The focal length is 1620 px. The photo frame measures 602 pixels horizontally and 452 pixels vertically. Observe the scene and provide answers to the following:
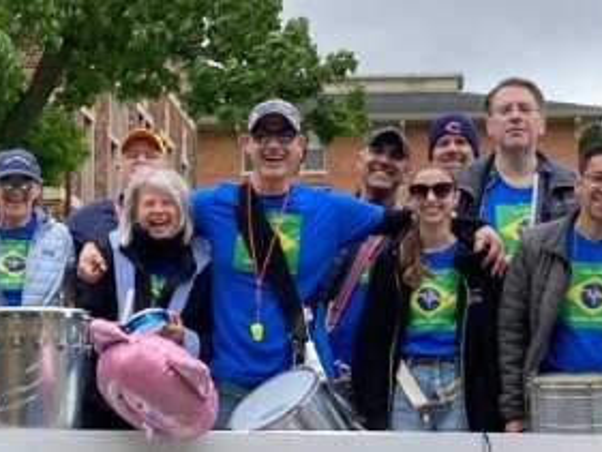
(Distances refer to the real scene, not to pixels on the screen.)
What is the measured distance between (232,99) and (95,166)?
14.2 m

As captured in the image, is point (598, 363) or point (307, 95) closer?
point (598, 363)

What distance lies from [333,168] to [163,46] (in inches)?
1342

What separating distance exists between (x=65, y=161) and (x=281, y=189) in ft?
43.3

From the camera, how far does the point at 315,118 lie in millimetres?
16399

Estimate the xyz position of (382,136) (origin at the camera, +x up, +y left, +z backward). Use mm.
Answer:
(364, -329, -6576)

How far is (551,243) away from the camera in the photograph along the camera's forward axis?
5.44 meters

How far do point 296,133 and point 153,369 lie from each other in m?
1.39

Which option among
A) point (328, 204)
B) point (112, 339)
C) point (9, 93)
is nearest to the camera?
point (112, 339)

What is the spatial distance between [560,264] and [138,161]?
2.09 m

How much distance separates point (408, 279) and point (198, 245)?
748mm

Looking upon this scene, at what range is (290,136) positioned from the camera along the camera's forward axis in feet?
18.8

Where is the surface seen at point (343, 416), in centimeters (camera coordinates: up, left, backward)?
(-62, -14, -529)

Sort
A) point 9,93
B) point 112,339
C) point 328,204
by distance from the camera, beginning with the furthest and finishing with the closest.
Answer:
point 9,93 > point 328,204 > point 112,339

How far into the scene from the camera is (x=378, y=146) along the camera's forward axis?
21.7 ft

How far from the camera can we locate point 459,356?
571 centimetres

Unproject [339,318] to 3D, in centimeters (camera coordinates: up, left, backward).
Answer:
(-34, -14, -592)

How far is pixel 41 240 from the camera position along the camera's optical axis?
5.97m

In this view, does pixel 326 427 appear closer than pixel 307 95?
Yes

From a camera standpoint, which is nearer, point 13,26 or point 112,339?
point 112,339

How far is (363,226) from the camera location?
575 centimetres

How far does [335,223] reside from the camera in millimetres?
5731

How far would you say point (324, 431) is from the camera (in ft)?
16.3
